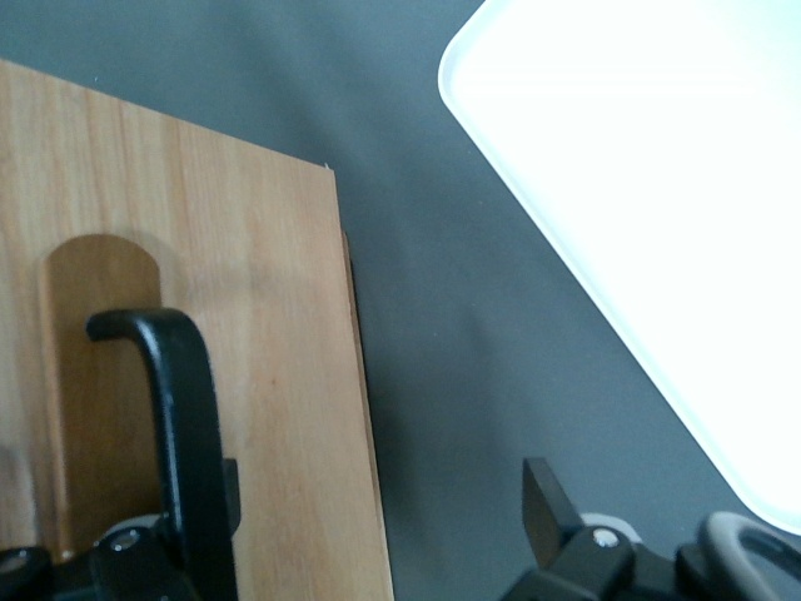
What is the lateral distance, with direction, from the gripper tips to the handle at (188, 426) (mm)? Count left as positive.
40
Give the up/down error between the gripper's forward axis and the handle at (188, 426), measured in the wrist camera view. Answer in mm. Count down as positive.
-30
